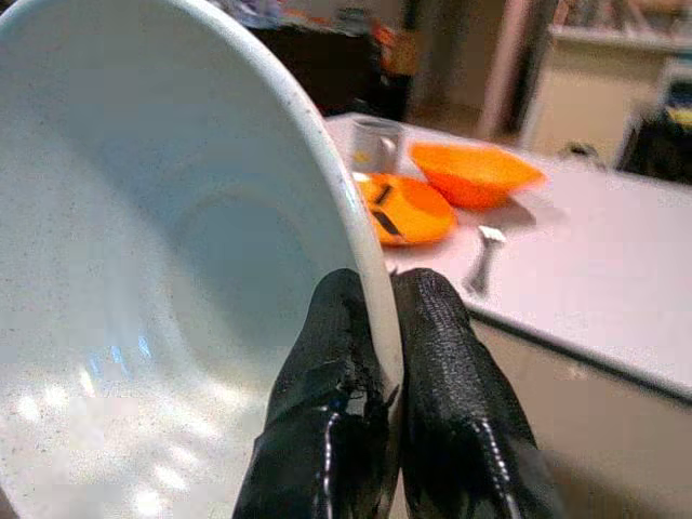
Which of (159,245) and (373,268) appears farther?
(159,245)

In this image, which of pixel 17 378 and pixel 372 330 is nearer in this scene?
pixel 372 330

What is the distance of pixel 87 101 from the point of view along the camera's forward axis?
0.378 feet

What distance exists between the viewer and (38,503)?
5.10 inches

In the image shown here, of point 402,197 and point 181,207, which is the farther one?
point 402,197

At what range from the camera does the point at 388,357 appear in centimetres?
6.5

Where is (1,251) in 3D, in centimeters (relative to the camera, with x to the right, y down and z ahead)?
(-10.4, -0.1, 13.2)

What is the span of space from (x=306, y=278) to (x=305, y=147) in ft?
0.183

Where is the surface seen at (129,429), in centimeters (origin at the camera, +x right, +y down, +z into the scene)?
(-6.9, 5.5, 13.8)

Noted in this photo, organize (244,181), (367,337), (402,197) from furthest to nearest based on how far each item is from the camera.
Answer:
(402,197) > (244,181) > (367,337)

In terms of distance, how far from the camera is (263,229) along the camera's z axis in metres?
0.120

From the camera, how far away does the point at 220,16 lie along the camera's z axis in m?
0.068

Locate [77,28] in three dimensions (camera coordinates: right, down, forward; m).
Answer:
(-0.058, -0.049, 0.094)

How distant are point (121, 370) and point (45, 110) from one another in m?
0.080

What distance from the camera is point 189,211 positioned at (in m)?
0.133

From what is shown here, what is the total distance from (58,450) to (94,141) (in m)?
0.094

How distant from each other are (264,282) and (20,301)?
8.0cm

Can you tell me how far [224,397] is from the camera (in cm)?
13.6

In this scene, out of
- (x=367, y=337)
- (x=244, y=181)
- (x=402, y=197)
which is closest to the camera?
(x=367, y=337)

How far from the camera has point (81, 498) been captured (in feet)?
0.419

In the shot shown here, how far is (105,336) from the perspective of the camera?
0.469 feet

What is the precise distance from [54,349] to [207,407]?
53 mm

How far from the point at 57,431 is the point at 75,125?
9.3 centimetres
